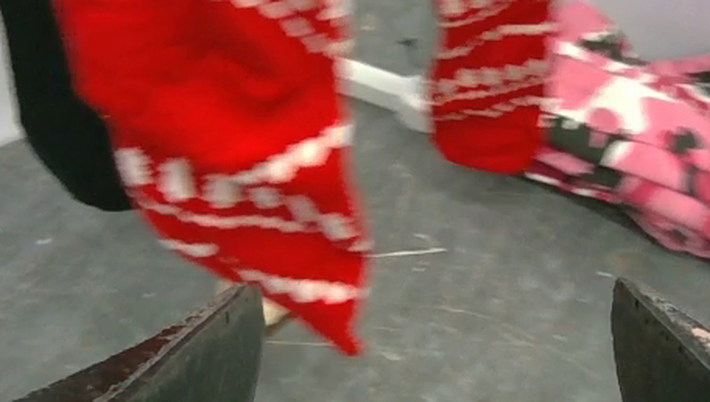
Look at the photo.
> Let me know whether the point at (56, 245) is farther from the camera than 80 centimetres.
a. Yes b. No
b
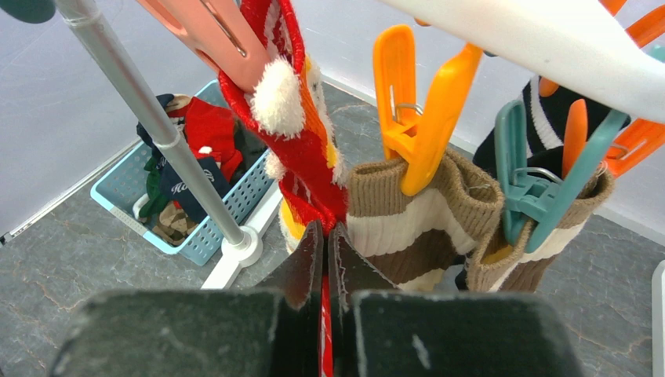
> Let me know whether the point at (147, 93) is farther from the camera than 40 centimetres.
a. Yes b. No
b
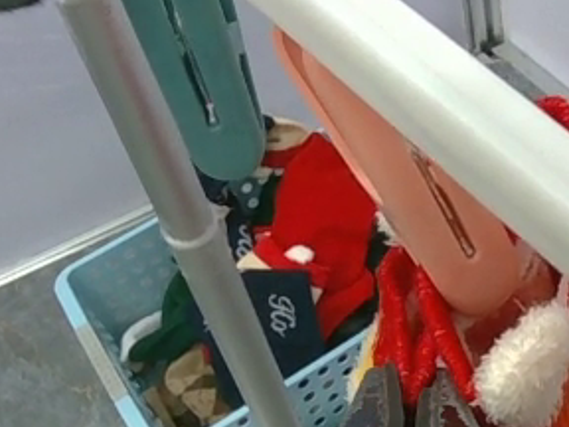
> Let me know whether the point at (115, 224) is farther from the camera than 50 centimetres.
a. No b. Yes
b
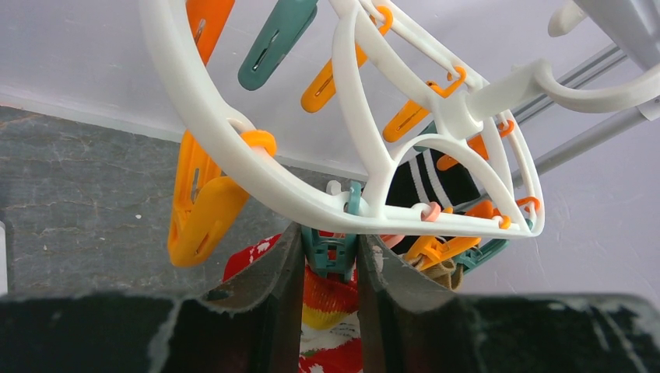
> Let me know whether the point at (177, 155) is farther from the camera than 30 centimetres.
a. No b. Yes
b
